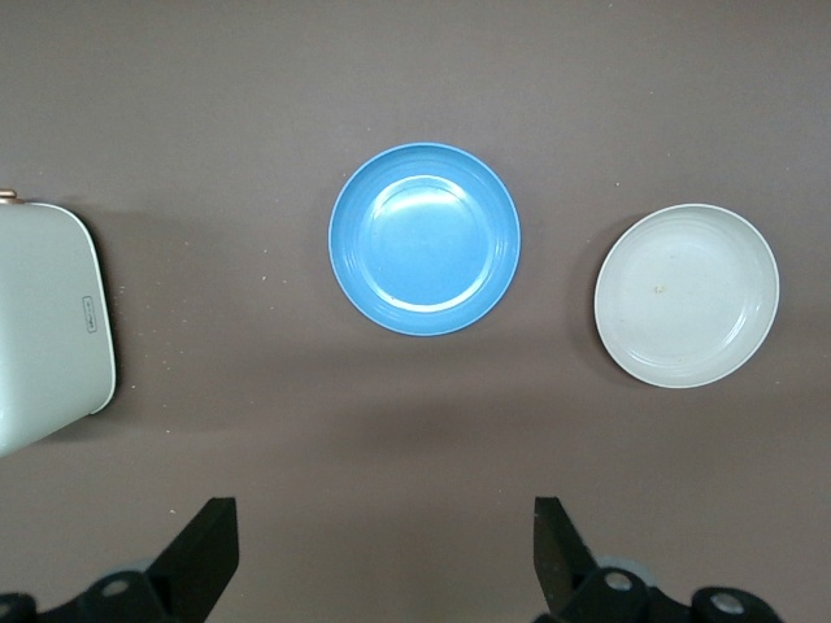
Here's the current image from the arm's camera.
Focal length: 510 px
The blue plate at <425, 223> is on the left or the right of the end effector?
Right.
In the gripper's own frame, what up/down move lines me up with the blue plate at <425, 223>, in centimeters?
Up: 12.9 cm.
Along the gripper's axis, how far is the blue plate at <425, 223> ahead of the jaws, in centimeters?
Roughly 38.6 cm.
